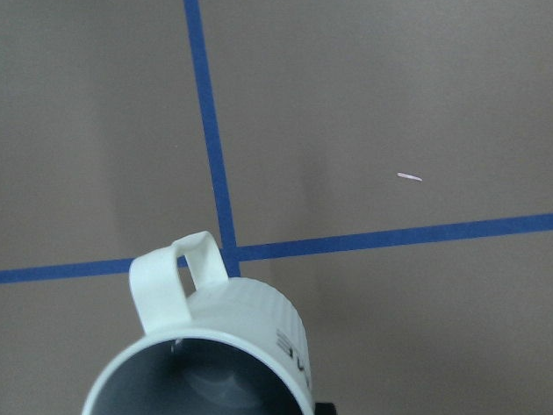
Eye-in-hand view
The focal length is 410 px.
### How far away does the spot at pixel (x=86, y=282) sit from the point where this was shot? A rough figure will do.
29 cm.

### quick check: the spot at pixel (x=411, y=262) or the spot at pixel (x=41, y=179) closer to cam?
The spot at pixel (x=411, y=262).

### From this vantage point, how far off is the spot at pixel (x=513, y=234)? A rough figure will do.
24 cm.

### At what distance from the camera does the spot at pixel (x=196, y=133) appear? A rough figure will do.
27 cm.

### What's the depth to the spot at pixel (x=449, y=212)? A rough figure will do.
25 cm.

